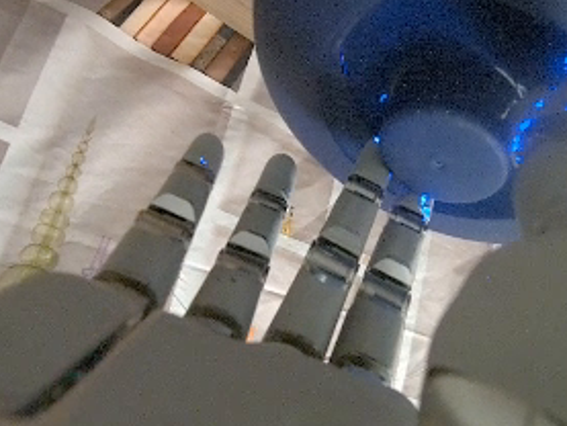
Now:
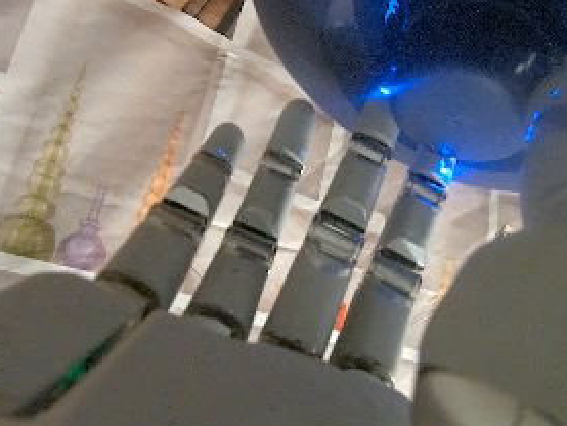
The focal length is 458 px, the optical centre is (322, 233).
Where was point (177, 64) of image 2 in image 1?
[183, 116]
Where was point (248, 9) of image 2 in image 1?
[253, 62]
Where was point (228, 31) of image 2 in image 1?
[234, 84]
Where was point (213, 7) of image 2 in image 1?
[220, 61]
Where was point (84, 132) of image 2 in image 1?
[91, 182]
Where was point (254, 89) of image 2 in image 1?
[258, 139]
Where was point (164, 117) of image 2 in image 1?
[169, 168]
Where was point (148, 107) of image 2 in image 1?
[153, 158]
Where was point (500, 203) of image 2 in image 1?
hidden
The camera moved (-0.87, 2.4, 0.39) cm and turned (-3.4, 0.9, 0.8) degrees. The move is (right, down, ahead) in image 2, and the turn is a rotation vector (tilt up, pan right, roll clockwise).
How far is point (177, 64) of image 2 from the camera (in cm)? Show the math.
Same point in image 1: (183, 116)
Lens distortion: small, but non-square pixels can throw off triangulation
Estimated depth ≈ 56.8 cm
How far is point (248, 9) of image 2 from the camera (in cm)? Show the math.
Same point in image 1: (253, 62)
Lens distortion: small, but non-square pixels can throw off triangulation
Estimated depth ≈ 62.2 cm
